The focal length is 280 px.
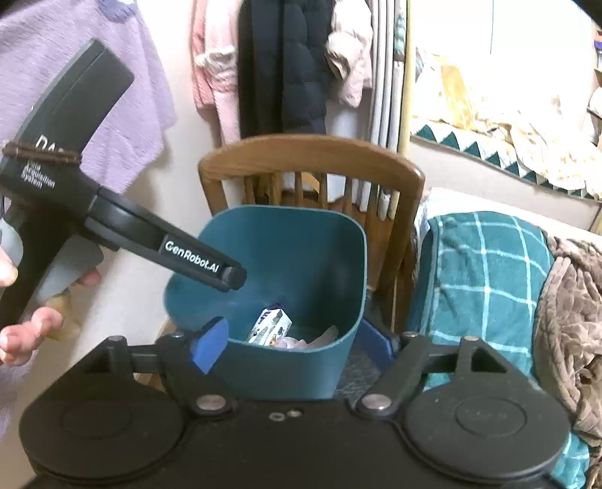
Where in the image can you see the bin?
(293, 255)

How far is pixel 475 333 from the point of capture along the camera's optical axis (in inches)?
15.58

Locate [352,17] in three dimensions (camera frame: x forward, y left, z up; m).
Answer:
(0.691, -0.189, 0.820)

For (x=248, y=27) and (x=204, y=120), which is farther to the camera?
(x=204, y=120)

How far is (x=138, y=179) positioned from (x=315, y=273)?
0.670 metres

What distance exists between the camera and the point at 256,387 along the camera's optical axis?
1.165ft

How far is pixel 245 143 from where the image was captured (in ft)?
1.675

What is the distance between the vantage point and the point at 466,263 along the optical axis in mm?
481

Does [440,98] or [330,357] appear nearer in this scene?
[330,357]

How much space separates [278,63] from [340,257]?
67.1 centimetres

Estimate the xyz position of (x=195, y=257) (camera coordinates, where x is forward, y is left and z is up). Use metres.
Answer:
(0.134, 0.051, -0.001)

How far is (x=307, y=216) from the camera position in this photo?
0.407m

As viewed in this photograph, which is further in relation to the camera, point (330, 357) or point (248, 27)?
point (248, 27)

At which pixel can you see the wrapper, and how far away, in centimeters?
[271, 327], 51.2 centimeters

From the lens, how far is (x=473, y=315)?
0.415m

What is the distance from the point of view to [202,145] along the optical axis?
1.091m

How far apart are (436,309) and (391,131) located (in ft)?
3.245

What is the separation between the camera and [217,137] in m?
1.187

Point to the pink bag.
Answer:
(320,340)

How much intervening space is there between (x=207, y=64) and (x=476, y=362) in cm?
111.3
